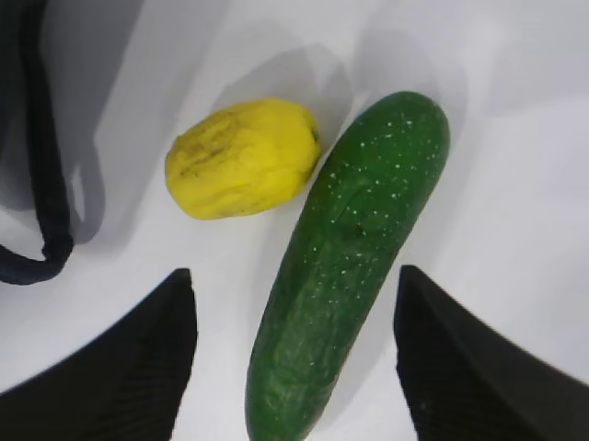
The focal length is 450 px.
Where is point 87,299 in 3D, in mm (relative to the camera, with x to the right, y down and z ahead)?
(-149, 68, 325)

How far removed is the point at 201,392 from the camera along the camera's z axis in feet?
0.913

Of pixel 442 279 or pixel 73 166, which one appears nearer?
pixel 442 279

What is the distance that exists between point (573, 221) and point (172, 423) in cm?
17.4

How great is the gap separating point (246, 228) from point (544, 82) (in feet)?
0.547

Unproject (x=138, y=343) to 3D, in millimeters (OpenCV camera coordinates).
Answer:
(-29, 25, 83)

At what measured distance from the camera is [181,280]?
0.358 feet

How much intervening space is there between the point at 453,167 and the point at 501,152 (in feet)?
0.069

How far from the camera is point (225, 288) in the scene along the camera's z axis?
0.889 ft

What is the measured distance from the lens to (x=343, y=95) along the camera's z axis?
23.8cm

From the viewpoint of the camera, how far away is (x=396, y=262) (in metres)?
0.225

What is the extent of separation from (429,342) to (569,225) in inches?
5.17

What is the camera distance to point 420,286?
106 mm

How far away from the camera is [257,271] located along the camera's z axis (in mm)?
261

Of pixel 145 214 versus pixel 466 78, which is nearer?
pixel 466 78

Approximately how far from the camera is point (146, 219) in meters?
0.301

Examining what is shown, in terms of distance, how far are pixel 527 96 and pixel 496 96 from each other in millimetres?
13

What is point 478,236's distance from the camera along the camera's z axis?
8.15 inches

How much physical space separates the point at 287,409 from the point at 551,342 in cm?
11.6

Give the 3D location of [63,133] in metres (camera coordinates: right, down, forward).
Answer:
(-0.174, -0.052, 0.340)

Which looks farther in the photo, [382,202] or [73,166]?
[73,166]
